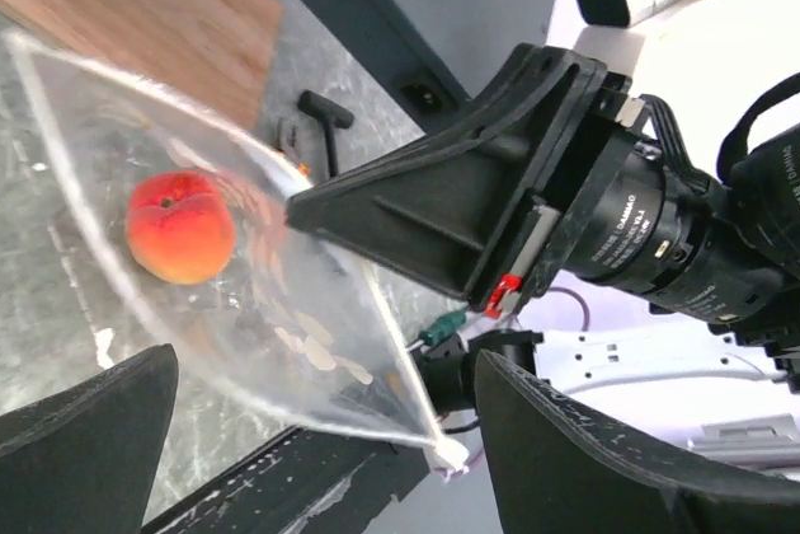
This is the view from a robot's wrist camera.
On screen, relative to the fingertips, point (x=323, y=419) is lower.
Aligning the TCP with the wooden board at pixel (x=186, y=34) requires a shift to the left.
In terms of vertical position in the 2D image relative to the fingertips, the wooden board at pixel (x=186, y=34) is further up.
